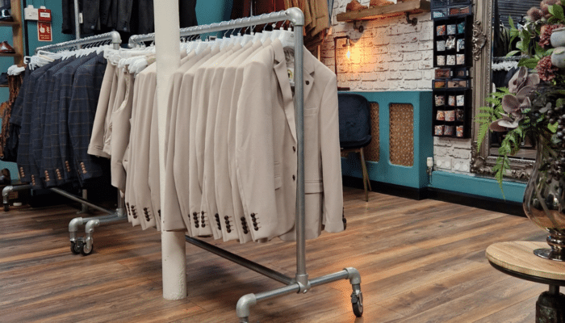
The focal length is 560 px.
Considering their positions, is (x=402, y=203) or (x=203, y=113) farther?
(x=402, y=203)

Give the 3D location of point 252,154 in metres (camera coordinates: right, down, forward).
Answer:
(-0.11, -0.02, 1.97)

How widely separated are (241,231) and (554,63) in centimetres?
118

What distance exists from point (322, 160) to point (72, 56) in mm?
2171

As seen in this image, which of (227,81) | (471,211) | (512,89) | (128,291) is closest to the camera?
(512,89)

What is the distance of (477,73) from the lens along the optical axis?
441 centimetres

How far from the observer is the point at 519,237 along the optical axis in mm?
3488

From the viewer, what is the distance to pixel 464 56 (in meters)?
4.41

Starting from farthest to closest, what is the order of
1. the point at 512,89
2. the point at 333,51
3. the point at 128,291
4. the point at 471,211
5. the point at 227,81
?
1. the point at 333,51
2. the point at 471,211
3. the point at 128,291
4. the point at 227,81
5. the point at 512,89

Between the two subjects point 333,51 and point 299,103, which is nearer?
point 299,103

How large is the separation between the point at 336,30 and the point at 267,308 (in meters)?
3.87

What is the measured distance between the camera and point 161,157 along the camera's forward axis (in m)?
2.40

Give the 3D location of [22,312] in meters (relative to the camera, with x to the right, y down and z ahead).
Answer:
(-1.11, 0.65, 2.39)

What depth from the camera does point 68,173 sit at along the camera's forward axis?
10.7ft

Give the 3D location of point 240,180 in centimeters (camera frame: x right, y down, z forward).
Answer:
(-15, 7, 199)

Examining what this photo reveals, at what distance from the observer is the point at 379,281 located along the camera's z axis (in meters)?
2.73

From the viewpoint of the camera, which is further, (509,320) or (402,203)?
(402,203)

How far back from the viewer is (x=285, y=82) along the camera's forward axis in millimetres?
2082

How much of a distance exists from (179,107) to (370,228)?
201 centimetres

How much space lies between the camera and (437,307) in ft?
7.84

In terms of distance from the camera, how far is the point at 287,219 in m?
2.17

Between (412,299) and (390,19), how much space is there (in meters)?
3.25

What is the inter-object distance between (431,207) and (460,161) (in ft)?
1.71
